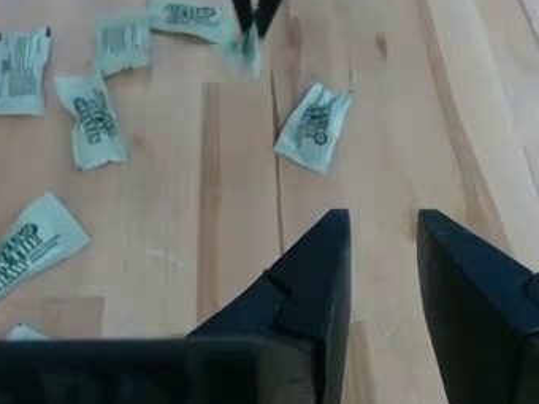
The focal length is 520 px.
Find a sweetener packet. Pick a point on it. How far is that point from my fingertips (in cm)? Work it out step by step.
Where the fingertips would meet: at (396, 237), depth: about 10.9 cm
Sweetener packet: at (121, 30), depth: about 33.0 cm
Ahead = object depth - fingertip depth = 33.0 - 10.9 = 22.1 cm
Right of the fingertips: about -15.5 cm
Down from the fingertips: about -9.5 cm
Total distance = sqrt(ahead^2 + right^2 + down^2) = sqrt(22.1^2 + (-15.5)^2 + (-9.5)^2) = 28.6 cm
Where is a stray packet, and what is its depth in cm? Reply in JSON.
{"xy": [43, 238], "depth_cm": 25.6}
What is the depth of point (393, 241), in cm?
30.3
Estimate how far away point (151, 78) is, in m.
0.32
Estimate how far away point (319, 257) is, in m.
0.08
